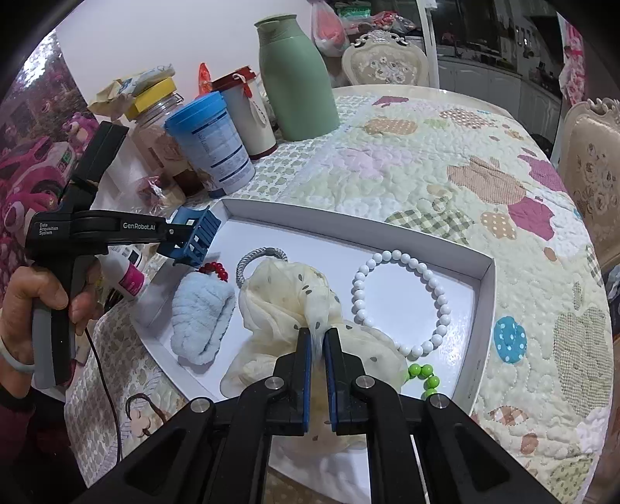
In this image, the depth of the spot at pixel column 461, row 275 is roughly eight inches.
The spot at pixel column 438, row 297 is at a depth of seven inches.
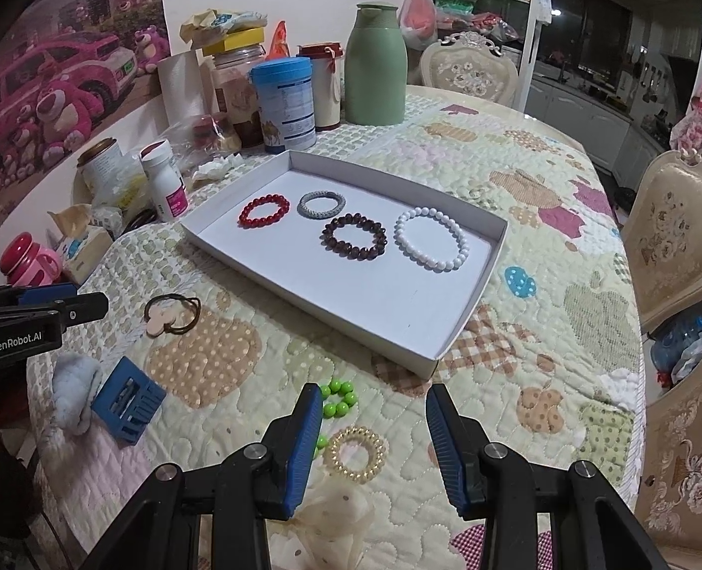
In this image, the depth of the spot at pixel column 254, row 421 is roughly eight inches.
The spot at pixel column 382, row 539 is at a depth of six inches.
